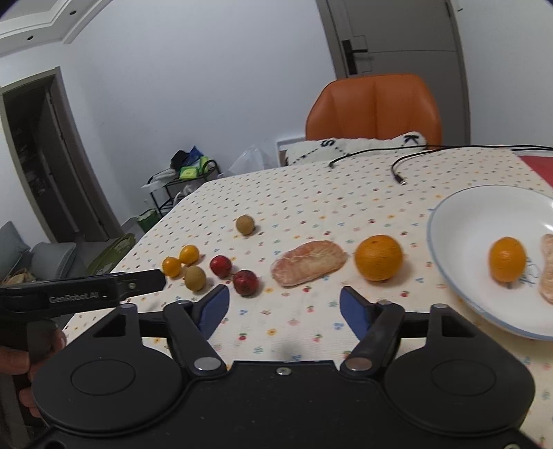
If the arm picks up objects in order from the left of the image to the right, which does it grab first, the orange @ x=379, y=256 or the red fruit @ x=244, y=281? the red fruit
For the orange @ x=379, y=256 to have a larger x coordinate than the red fruit @ x=244, y=281, which way must the x-axis increase across the image: right or left? right
Would the part of the white plate @ x=475, y=217 survive a crop that discards the right half of the image? no
